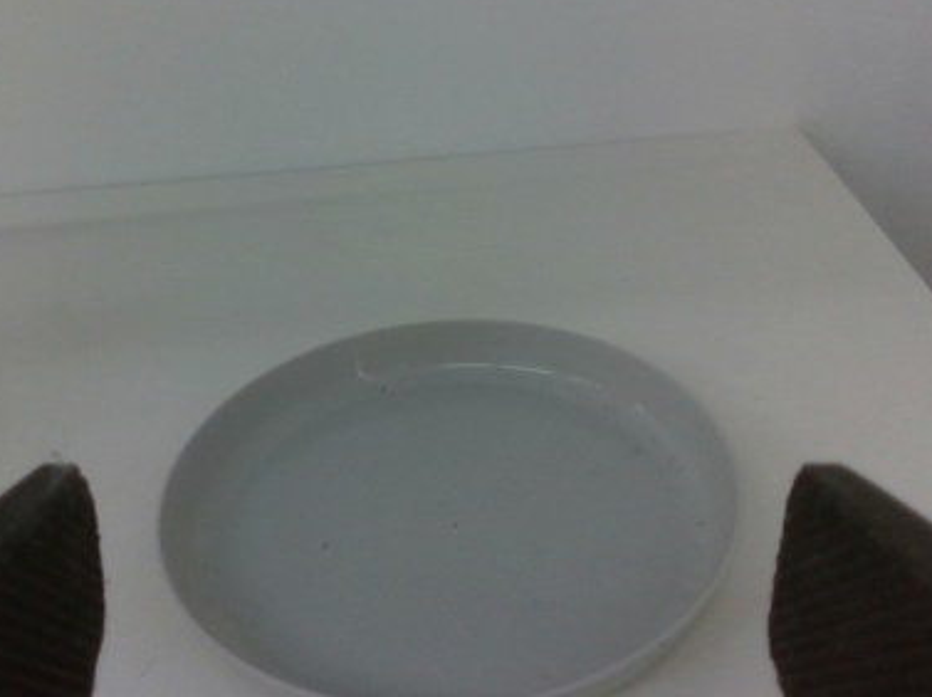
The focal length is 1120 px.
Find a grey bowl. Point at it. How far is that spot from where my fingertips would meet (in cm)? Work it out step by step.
Where the fingertips would meet: pixel (441, 547), depth ≈ 11.9 cm
Grey bowl: pixel (448, 500), depth ≈ 37.7 cm
Ahead = object depth − fingertip depth = 37.7 − 11.9 = 25.8 cm
Right of the fingertips ≈ 1.7 cm
Down from the fingertips ≈ 5.3 cm
Total distance = √(ahead² + right² + down²) = √(25.8² + 1.7² + 5.3²) = 26.4 cm
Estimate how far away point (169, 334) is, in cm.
49.3
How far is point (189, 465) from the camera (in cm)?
38.4
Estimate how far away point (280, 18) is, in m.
0.61
